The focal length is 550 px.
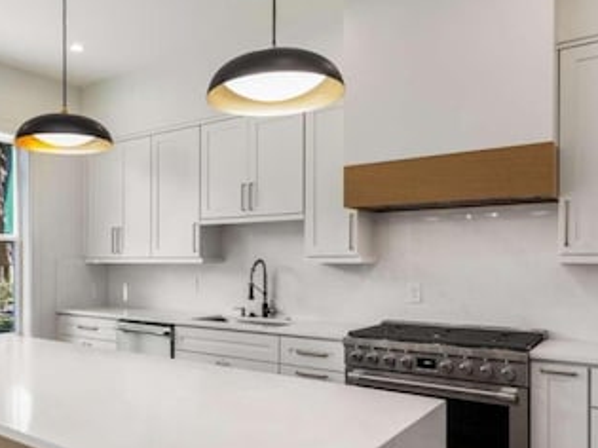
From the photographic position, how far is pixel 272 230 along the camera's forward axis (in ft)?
13.8

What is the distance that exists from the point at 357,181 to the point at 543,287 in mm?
1137

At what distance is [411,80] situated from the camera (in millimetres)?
3276

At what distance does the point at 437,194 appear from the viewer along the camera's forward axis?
316cm

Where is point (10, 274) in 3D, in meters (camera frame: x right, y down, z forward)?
(-2.45, 0.42, 4.30)

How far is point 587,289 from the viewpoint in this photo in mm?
3257

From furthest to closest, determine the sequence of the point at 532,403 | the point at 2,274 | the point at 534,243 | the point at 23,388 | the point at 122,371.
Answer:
the point at 2,274, the point at 534,243, the point at 532,403, the point at 122,371, the point at 23,388

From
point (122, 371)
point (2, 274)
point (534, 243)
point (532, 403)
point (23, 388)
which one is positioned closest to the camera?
point (23, 388)

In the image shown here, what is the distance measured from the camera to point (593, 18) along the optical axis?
10.2 ft

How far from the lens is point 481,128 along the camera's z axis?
310cm

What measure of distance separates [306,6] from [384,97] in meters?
0.89

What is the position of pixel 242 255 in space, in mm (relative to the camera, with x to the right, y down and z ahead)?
(-465, 250, 4331)

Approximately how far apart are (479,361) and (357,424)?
161 centimetres

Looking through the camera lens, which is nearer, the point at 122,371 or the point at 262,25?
the point at 122,371

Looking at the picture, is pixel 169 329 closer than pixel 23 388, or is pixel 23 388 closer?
pixel 23 388

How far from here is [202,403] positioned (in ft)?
5.30

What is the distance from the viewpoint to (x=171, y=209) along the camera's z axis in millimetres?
4332

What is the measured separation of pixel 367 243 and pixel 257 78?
2157mm

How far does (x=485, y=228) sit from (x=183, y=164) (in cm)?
216

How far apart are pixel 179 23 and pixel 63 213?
201 centimetres

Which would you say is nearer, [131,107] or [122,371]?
[122,371]

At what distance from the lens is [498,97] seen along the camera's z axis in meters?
3.06

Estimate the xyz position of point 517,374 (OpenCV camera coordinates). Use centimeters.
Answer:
(98, 72, 283)
